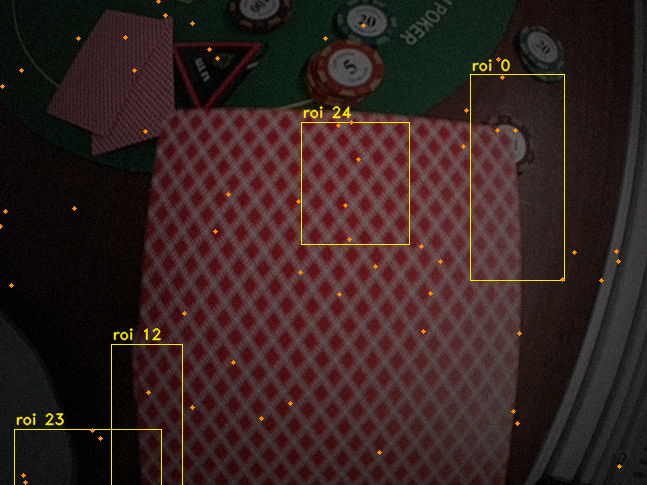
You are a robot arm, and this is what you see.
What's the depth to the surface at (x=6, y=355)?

8.3 in

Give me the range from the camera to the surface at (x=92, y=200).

9.4 in

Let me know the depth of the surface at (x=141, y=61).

9.4 in

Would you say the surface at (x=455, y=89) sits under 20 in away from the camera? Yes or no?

yes

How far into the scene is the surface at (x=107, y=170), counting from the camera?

9.5 in

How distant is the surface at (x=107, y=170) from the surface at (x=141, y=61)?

2.9 in

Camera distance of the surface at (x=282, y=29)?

10.0 in

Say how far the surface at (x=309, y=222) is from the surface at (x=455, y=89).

9.1 in

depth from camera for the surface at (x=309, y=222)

2.5 in

